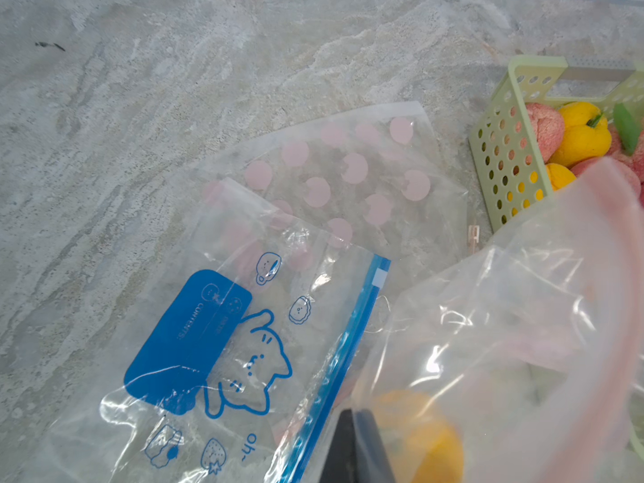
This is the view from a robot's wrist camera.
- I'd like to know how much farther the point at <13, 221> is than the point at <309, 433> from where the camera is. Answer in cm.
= 3.7
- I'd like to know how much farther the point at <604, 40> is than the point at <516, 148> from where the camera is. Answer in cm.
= 15.7
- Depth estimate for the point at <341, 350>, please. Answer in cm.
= 23.6
